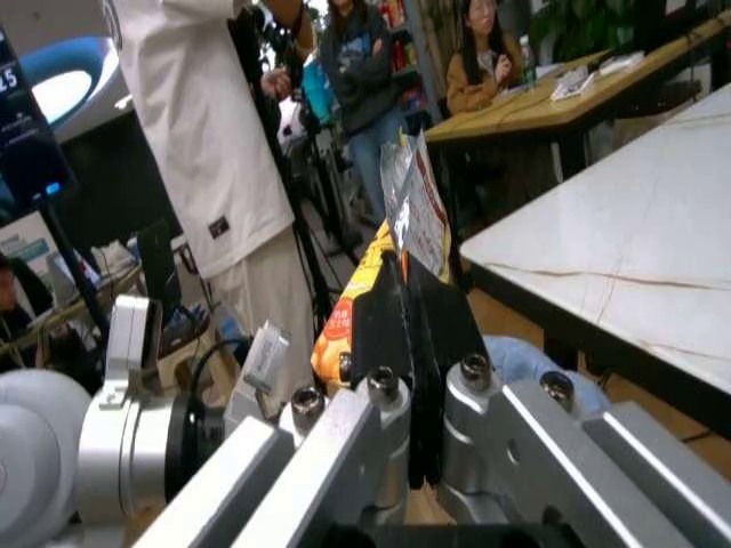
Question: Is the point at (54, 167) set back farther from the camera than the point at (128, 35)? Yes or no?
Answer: Yes

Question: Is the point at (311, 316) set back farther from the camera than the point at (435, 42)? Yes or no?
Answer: No

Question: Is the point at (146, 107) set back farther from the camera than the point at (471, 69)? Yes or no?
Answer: No

